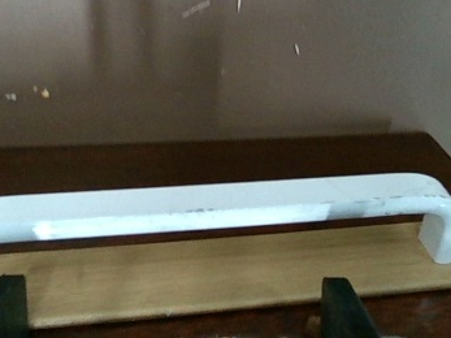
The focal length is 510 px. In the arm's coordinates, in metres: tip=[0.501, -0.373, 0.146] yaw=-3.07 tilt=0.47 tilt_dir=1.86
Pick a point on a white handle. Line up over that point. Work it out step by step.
White handle: at (202, 213)
Where the gripper would land: (173, 291)
Offset right in the image ≈ 0.010 m
Offset up in the image ≈ 0.033 m
Image right, in the arm's axes = (cos(yaw), sin(yaw)) = (cos(-3.07), sin(-3.07)) = (-0.997, -0.072)
Image up, in the arm's axes = (-sin(yaw), cos(yaw)) = (0.072, -0.997)
Move = offset right · image right + offset up · image up = 0.010 · (-0.997, -0.072) + 0.033 · (0.072, -0.997) = (-0.008, -0.034) m
New position = tip + move = (0.501, -0.373) + (-0.008, -0.034) = (0.493, -0.407) m
Distance to move = √((-0.008)² + (-0.034)²) = 0.035 m
Lined up before moving (within 0.02 m)? 0.035 ≥ 0.02, so no
